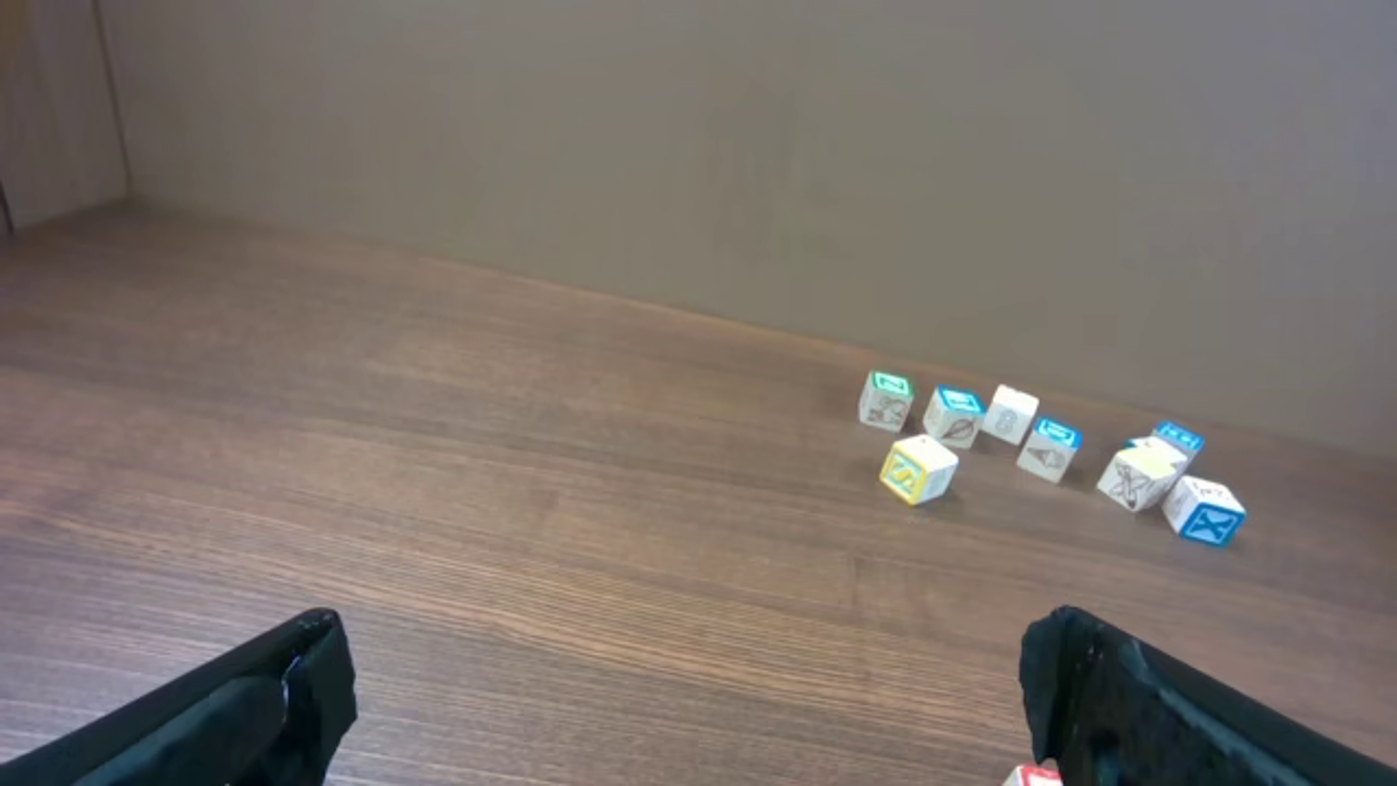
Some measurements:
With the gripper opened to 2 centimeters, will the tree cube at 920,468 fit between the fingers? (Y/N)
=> N
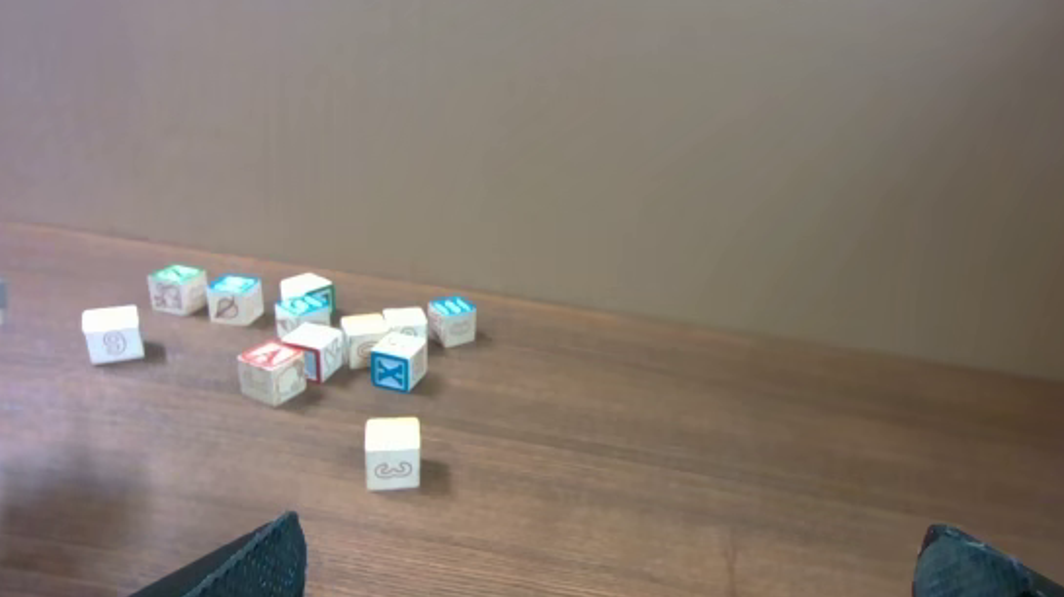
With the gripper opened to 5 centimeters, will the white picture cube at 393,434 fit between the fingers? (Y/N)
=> Y
